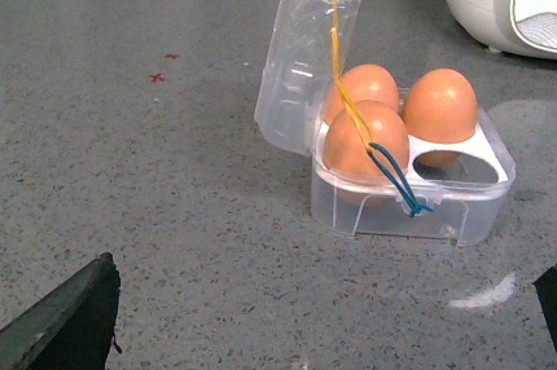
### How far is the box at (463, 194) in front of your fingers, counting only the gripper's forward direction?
11.8 centimetres

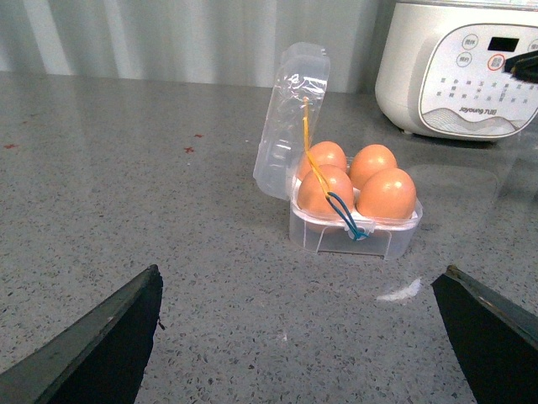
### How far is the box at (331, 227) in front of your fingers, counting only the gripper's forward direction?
12.0 centimetres

